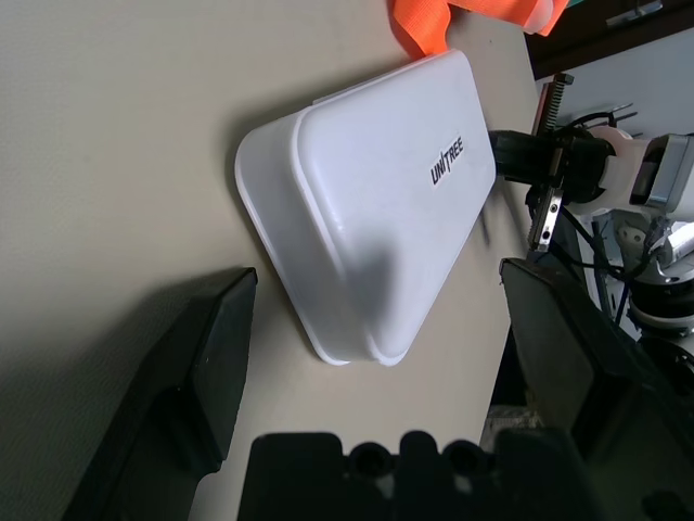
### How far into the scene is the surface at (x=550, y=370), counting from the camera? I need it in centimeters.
9.4 centimeters.

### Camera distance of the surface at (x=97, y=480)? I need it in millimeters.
61 millimeters.

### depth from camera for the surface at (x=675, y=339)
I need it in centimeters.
43.6 centimeters.

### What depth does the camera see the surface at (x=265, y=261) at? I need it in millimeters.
141 millimeters.

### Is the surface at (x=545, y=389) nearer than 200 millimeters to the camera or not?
Yes.

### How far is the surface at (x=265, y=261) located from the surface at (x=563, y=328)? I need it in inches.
3.5 inches.

